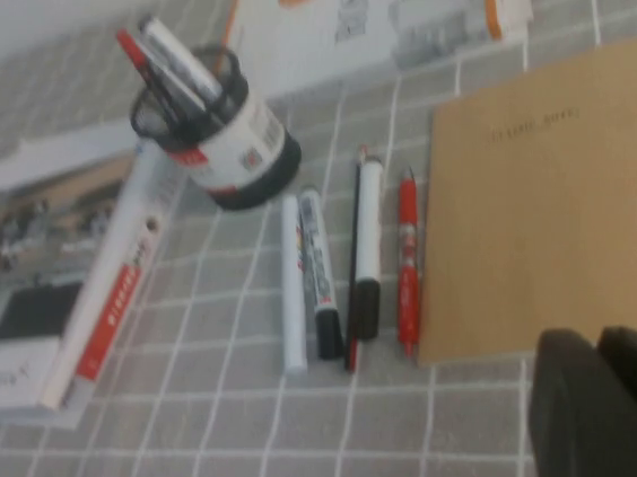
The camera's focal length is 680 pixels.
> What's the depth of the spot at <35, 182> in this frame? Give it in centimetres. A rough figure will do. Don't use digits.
sixty-four centimetres
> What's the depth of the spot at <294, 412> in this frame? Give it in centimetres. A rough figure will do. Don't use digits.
forty centimetres
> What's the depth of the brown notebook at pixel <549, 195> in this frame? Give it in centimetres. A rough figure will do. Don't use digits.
thirty-nine centimetres
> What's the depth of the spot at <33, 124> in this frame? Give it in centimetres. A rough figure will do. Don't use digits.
eighty-one centimetres
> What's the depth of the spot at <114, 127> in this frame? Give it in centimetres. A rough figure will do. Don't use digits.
sixty-three centimetres
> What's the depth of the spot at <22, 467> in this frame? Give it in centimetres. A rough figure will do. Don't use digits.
forty-eight centimetres
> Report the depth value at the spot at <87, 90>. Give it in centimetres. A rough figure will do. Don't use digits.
seventy-nine centimetres
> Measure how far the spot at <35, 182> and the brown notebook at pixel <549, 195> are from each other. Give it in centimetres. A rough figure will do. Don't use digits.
forty-seven centimetres
